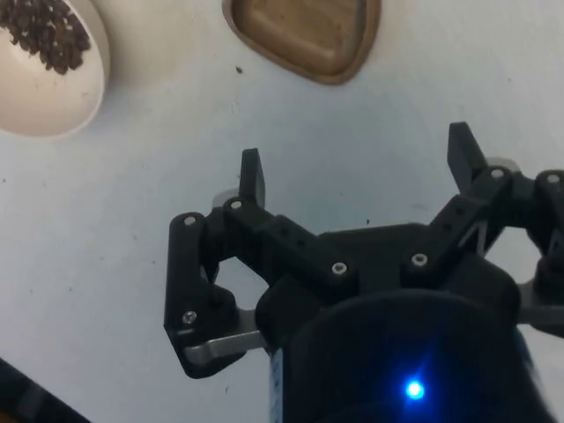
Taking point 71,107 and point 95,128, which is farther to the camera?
point 95,128

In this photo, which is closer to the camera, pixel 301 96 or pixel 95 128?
pixel 301 96

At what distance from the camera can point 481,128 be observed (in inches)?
15.15

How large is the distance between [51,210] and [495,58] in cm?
38.5

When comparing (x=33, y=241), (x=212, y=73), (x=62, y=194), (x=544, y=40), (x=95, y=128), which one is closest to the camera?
(x=544, y=40)

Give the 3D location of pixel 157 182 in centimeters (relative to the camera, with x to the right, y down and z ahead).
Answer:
(-10.7, -3.2, 45.3)

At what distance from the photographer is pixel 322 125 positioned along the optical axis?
1.305 ft

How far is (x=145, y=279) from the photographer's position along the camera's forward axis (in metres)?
0.536

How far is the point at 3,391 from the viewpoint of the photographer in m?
1.215

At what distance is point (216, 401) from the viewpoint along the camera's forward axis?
2.207ft

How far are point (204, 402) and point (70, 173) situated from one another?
1.173ft

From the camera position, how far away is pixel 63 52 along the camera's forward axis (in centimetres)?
37.7

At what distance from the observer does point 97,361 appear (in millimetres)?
644

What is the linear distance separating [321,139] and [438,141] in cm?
8.6

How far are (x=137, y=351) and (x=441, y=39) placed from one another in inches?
18.40

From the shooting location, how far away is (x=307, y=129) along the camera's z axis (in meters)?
0.402

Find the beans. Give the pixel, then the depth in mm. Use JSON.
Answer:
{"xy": [46, 33], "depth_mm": 371}

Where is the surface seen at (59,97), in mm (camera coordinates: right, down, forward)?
(-161, -89, 388)
